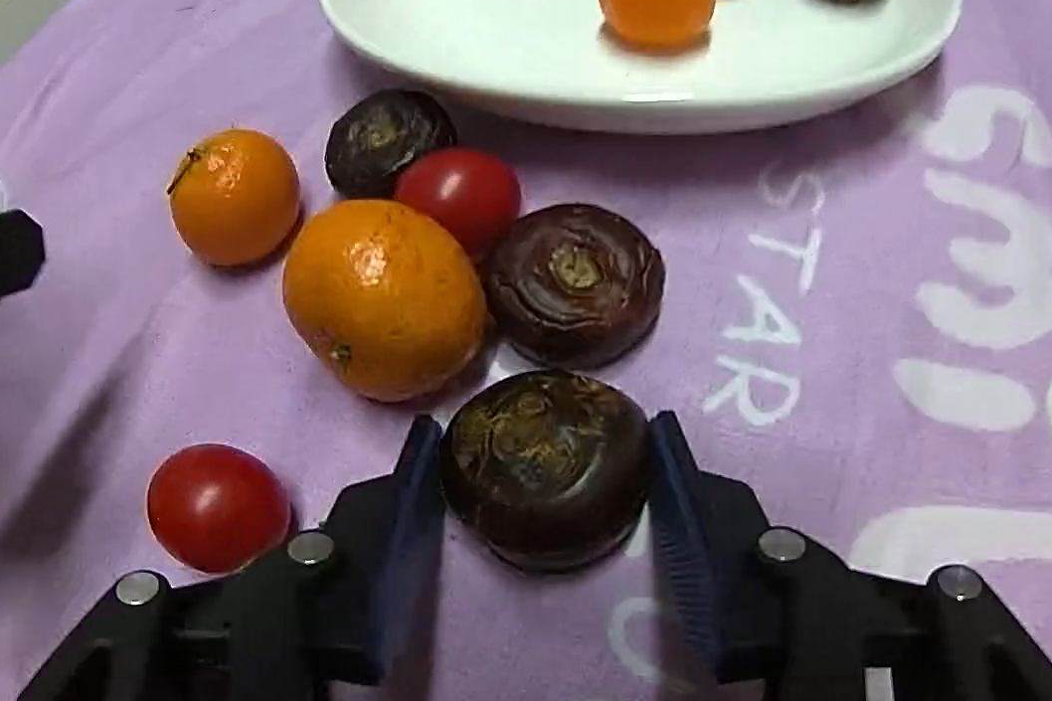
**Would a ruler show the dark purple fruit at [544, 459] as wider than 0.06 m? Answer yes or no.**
no

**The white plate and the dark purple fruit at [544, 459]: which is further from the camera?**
the white plate

